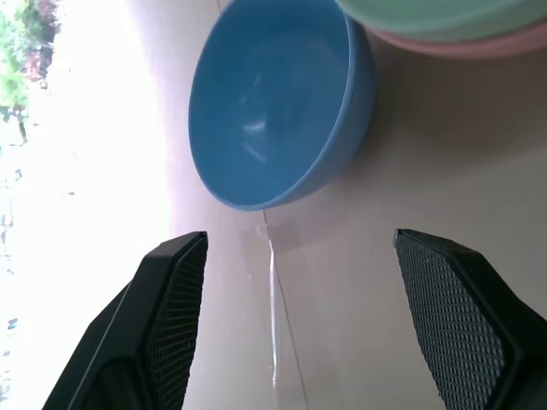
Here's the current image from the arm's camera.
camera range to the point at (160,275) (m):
0.072
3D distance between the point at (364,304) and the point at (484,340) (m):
0.152
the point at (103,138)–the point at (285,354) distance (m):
0.427
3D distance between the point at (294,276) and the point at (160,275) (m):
0.189
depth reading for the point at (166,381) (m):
0.067
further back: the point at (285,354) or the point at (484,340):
point at (285,354)
